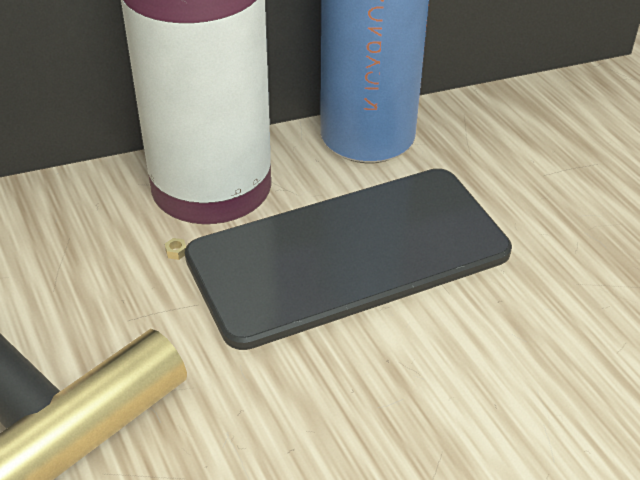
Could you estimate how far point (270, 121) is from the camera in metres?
0.534

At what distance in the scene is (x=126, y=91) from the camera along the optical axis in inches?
19.29

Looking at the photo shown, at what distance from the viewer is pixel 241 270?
0.441 m

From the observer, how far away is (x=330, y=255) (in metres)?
0.449

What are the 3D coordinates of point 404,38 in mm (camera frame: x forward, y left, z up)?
(456, -41, 98)

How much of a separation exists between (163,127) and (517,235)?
18.2 cm

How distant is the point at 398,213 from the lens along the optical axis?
470mm

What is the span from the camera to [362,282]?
1.431ft

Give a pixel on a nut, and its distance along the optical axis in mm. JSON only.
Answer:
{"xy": [174, 245], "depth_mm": 461}

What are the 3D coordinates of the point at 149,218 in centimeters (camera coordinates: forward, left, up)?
(47.8, 8.7, 1.1)

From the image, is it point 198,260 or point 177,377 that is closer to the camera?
point 177,377

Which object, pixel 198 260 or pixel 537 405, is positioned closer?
pixel 537 405

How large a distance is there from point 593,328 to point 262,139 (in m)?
0.180

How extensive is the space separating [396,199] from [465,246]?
1.82 inches

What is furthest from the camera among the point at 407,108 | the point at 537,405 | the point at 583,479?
the point at 407,108

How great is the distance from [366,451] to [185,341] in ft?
0.320

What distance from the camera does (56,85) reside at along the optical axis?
0.474 metres

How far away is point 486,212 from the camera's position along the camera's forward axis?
473mm
